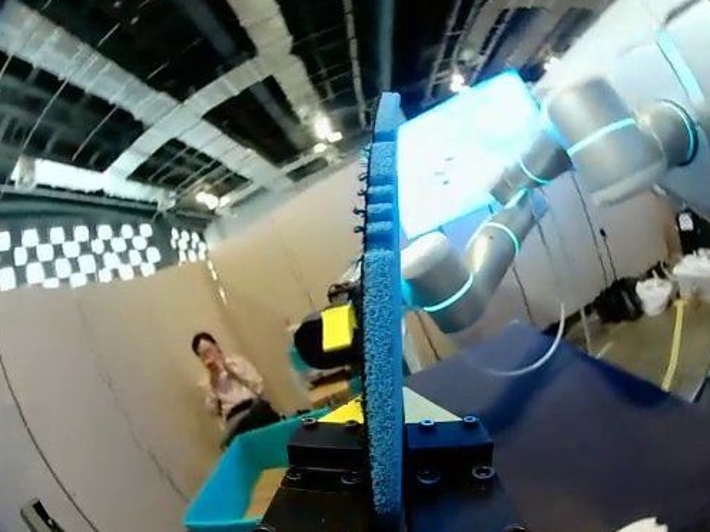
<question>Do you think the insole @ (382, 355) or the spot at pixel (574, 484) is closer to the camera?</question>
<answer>The insole @ (382, 355).</answer>
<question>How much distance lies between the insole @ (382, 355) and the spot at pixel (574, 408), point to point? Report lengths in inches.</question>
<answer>24.6 inches.</answer>
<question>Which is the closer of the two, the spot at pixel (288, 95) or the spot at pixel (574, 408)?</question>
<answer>The spot at pixel (574, 408).</answer>
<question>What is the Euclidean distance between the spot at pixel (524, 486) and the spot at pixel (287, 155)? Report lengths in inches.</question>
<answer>262.4 inches.</answer>
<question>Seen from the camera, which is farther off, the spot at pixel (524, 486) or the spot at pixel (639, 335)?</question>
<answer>The spot at pixel (639, 335).</answer>
